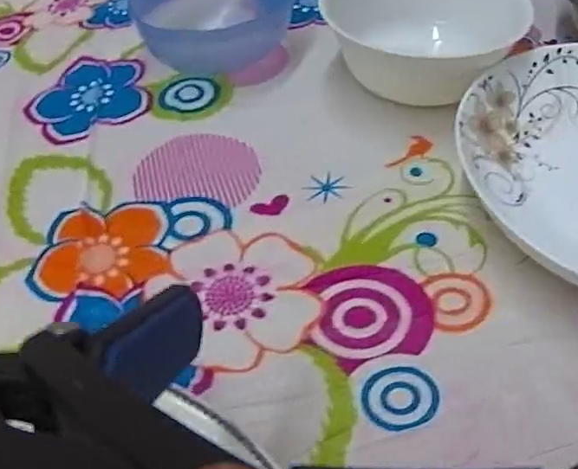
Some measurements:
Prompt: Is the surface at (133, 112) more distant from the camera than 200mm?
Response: Yes.

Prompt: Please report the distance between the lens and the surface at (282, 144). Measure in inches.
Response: ~12.7in.

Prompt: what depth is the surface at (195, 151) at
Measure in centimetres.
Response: ~32.4cm.

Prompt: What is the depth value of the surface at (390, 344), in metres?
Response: ~0.240m.

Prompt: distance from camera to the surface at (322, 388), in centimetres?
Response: ~23.0cm.

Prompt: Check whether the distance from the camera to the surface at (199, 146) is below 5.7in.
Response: No.

